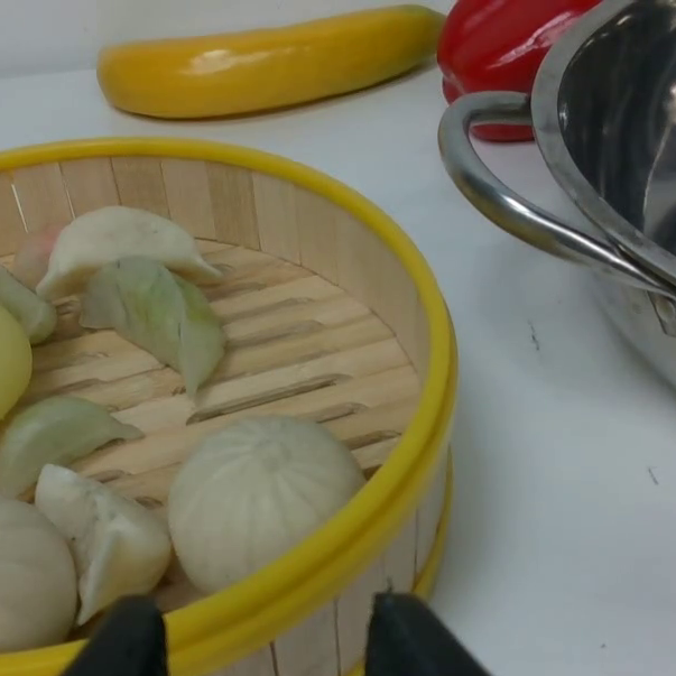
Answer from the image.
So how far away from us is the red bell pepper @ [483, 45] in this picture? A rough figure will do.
17 inches.
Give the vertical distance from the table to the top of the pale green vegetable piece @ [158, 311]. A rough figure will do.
2 inches.
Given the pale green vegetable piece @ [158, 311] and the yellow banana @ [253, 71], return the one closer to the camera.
The pale green vegetable piece.
